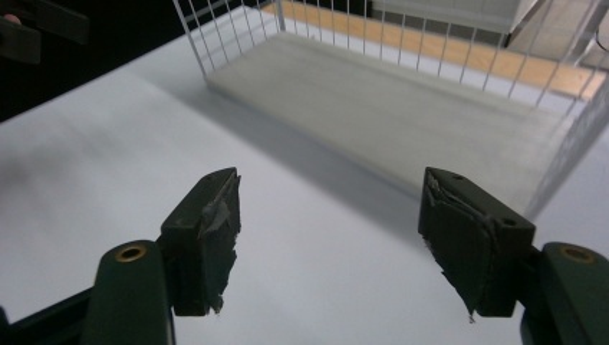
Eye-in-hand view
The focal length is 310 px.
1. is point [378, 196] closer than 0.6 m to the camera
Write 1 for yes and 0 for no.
1
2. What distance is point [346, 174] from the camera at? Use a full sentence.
Relative to the camera, point [346, 174] sits at a depth of 0.297 m.
